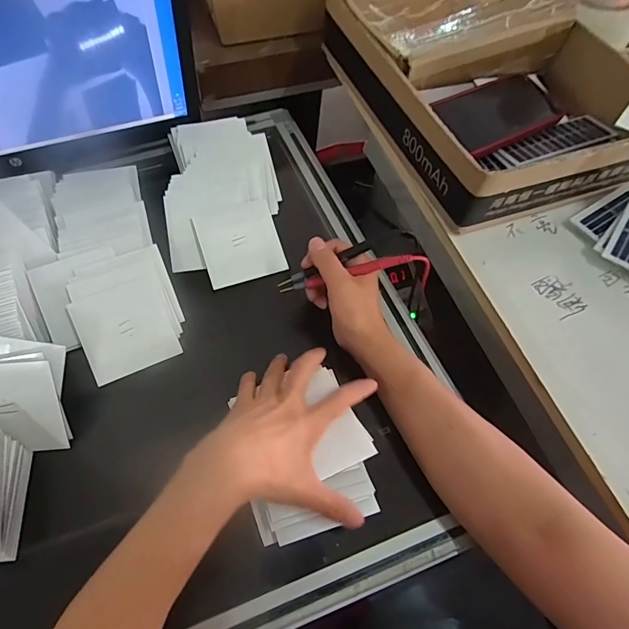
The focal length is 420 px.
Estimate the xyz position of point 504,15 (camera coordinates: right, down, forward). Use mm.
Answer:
(202, -324, 511)

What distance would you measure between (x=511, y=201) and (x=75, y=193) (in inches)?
18.89

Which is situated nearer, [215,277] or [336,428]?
[336,428]

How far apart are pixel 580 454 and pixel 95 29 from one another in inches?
23.41

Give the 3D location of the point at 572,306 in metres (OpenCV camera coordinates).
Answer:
(0.236, -0.005, 0.427)

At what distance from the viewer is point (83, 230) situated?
1.488 ft

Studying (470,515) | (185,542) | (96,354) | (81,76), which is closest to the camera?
(185,542)

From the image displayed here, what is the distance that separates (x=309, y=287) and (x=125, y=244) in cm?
20.7

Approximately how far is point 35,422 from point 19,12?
38.2 cm

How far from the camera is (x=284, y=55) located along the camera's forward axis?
61.0cm

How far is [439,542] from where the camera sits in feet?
1.171

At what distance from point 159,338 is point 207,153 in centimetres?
24.7

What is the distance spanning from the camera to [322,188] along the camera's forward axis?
0.572 m

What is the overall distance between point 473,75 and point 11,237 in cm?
55.4

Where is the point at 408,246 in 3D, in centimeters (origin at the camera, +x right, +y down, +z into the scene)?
(14.1, -10.3, 69.4)

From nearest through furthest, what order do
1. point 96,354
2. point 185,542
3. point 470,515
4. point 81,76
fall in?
point 185,542, point 470,515, point 96,354, point 81,76

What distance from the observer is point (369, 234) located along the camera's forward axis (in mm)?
740

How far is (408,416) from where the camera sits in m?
0.378

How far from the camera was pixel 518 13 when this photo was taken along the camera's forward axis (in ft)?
1.670

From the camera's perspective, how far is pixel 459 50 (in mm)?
499

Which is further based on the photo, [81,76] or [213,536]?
[81,76]

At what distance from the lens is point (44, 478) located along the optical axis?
37.9 centimetres

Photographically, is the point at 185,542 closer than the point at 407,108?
Yes
